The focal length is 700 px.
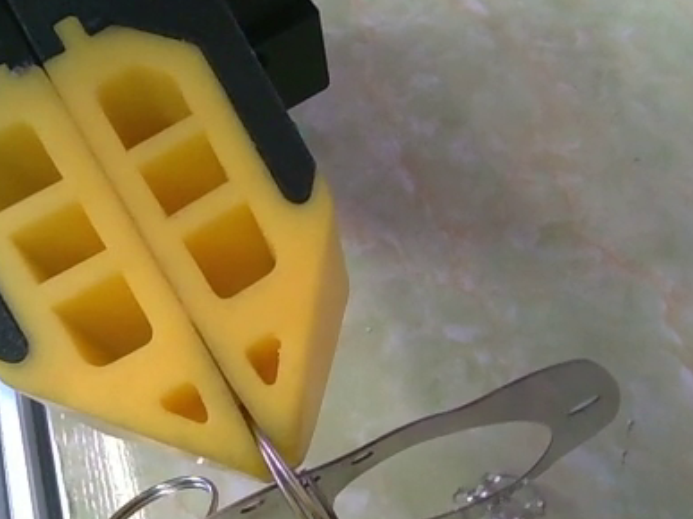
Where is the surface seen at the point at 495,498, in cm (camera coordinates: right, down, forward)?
(5.7, 9.2, 26.7)

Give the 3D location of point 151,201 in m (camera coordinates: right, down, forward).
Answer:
(-0.026, -0.008, 0.092)

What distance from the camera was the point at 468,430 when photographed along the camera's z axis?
281mm

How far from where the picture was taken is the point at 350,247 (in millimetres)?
328

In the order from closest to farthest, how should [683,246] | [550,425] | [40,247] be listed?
[40,247] → [550,425] → [683,246]

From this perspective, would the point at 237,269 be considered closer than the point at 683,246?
Yes

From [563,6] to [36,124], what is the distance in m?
0.355

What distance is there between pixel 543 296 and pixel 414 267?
0.188ft

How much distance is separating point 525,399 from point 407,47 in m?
0.202

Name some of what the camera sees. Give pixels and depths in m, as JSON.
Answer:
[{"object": "flat grey slotted tag", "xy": [520, 417], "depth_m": 0.282}]

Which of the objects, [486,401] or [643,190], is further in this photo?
[643,190]

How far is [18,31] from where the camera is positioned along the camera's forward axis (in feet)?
0.318

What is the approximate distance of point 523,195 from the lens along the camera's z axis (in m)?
0.332

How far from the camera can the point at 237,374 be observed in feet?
0.297

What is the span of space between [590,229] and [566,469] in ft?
0.359

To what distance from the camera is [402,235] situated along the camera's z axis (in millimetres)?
328

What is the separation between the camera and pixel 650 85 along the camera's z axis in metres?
0.356

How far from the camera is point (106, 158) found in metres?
0.092
